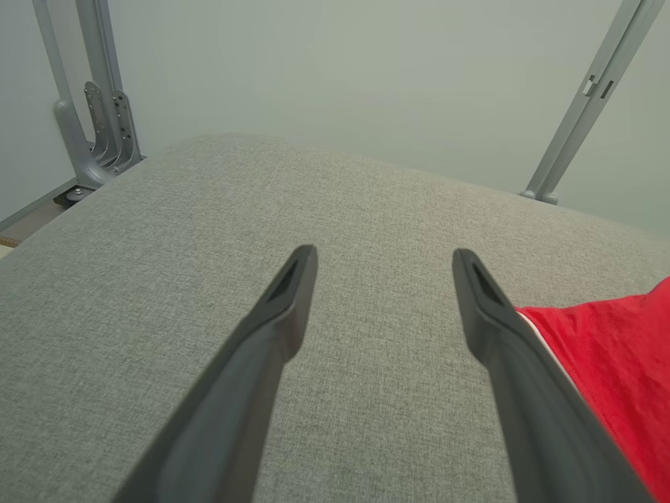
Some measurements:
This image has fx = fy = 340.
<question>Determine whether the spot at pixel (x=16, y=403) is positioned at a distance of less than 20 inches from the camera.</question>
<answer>Yes</answer>
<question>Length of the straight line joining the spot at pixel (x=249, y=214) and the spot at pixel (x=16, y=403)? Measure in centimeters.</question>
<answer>roughly 19.2 centimeters</answer>
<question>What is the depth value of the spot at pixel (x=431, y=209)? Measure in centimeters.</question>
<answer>I'd say 35.6 centimeters.</answer>
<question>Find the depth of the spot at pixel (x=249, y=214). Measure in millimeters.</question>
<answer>Somewhere near 315 millimeters.</answer>
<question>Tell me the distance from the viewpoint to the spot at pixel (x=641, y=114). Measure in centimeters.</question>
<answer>It's roughly 58.6 centimeters from the lens.</answer>
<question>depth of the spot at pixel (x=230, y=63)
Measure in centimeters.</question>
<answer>About 69.6 centimeters from the camera.</answer>
